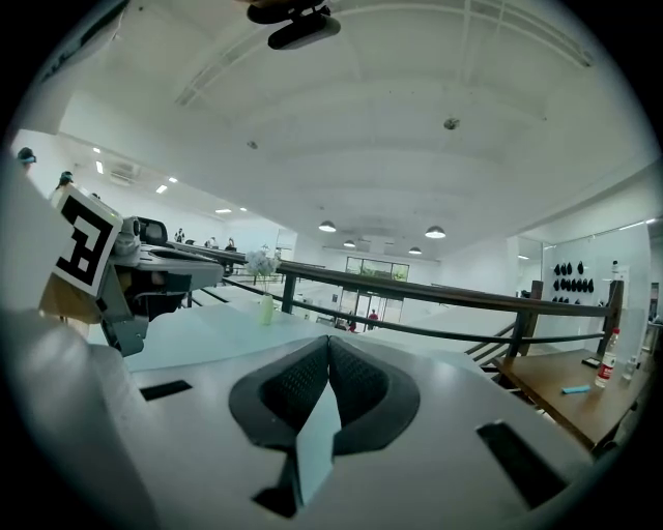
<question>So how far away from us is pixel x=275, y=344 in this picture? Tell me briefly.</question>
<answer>Close to 0.49 metres.</answer>
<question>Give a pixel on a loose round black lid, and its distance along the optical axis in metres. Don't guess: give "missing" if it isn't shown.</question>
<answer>missing</answer>
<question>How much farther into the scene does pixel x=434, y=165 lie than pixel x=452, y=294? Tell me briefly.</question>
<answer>by 2.01 metres</answer>
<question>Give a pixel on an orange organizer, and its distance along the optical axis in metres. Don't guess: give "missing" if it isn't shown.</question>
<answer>missing</answer>
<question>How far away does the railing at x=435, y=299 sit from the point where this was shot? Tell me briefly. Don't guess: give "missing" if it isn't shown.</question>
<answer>It's roughly 0.65 metres from the lens.</answer>
